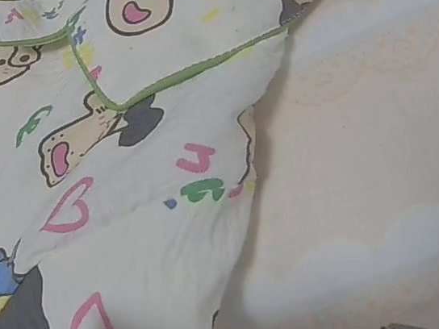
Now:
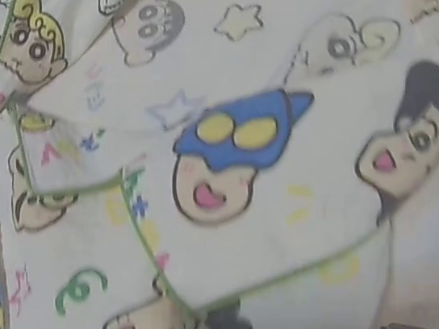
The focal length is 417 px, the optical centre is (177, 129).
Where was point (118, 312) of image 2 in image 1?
[54, 129]
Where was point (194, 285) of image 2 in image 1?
[119, 87]
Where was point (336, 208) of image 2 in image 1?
[242, 5]
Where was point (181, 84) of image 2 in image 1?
out of view
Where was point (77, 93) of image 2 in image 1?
out of view
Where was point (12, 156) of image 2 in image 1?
out of view
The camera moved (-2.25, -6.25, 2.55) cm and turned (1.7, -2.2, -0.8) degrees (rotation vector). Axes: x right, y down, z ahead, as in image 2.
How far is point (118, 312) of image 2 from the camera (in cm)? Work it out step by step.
In image 1: (54, 129)
Lens distortion: too large to triangulate
Estimated depth: about 14.5 cm
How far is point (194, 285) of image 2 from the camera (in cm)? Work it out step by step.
In image 1: (119, 87)
Lens distortion: too large to triangulate
Estimated depth: about 13.4 cm
